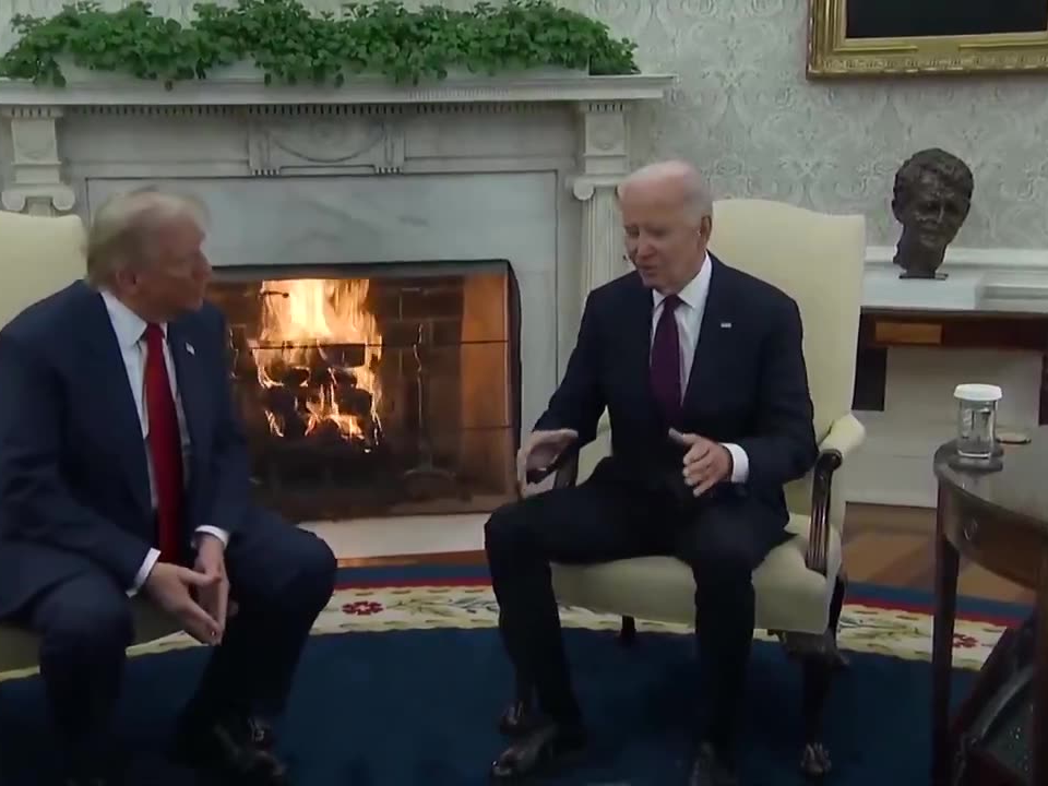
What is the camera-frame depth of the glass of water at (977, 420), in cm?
221.9
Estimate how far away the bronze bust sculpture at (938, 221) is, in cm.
383.0
